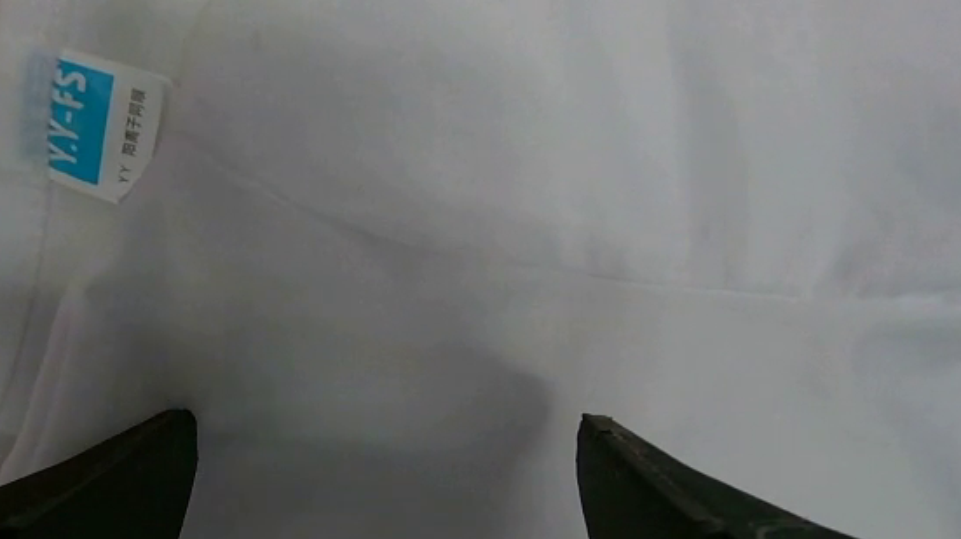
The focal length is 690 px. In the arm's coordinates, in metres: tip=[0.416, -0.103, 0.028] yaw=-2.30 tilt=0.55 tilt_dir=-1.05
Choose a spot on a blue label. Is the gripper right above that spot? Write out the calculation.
Blue label: at (81, 88)
Going straight down, the gripper lands at: (373, 400)
Error right in the picture ≈ -0.054 m
Error up in the picture ≈ 0.070 m
Picture right, in the arm's axes = (cos(yaw), sin(yaw)) = (cos(-2.30), sin(-2.30)) = (-0.666, -0.746)
Picture up, in the arm's axes = (-sin(yaw), cos(yaw)) = (0.746, -0.666)
Move = error right * picture right + error up * picture up = -0.054 * (-0.666, -0.746) + 0.070 * (0.746, -0.666) = (0.088, -0.006) m
Target = tip + move = (0.416, -0.103) + (0.088, -0.006) = (0.504, -0.109) m
Distance to move = sqrt(0.088^2 + (-0.006)^2) = 0.088 m
Lined up (within 0.02 m)? 0.088 >= 0.02, so no
